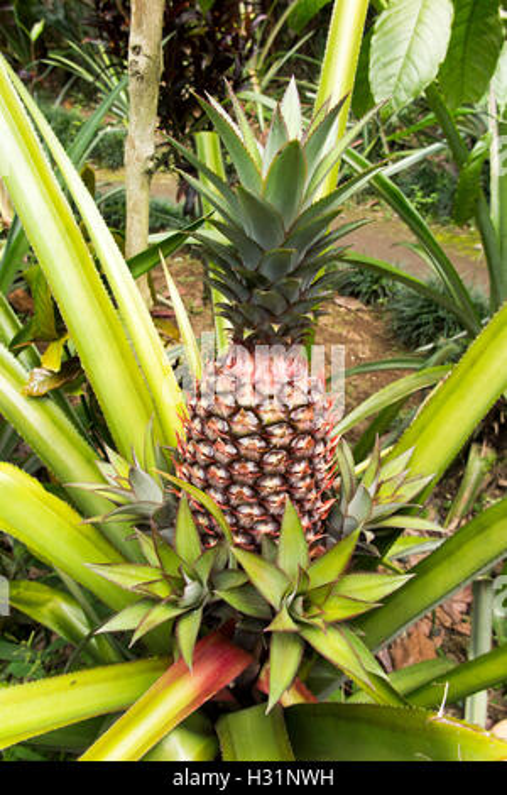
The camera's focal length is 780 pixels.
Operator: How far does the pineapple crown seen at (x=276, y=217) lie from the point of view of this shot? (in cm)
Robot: 52.7cm
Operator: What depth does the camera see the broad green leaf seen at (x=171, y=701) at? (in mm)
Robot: 504mm
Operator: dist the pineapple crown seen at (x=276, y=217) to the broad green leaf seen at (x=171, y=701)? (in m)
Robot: 0.328m
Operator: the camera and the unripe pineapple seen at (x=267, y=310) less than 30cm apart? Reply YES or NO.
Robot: NO
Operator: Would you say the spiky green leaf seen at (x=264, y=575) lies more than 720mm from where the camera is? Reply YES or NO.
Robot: NO
